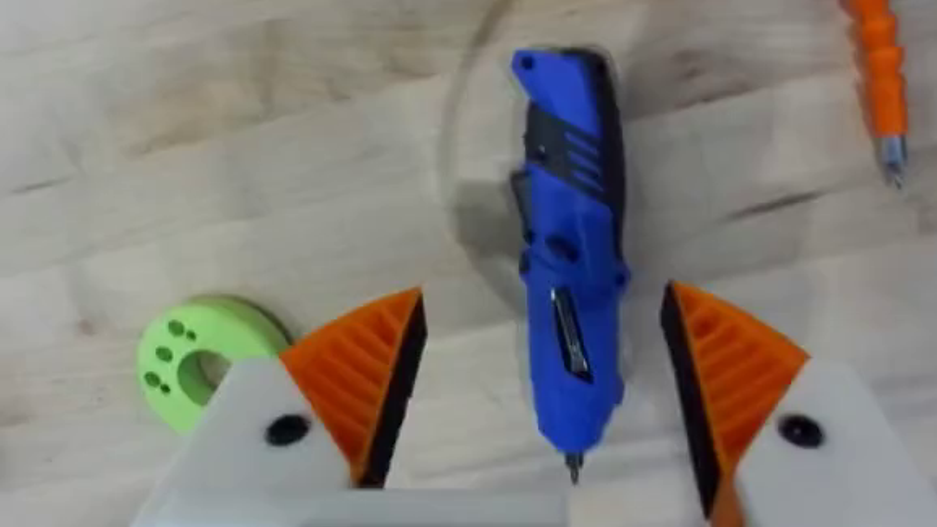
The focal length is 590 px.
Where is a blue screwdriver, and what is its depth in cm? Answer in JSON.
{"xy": [568, 271], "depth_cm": 28.3}
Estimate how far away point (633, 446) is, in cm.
35.5
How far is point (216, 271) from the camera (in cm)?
34.1
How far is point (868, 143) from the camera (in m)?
0.295
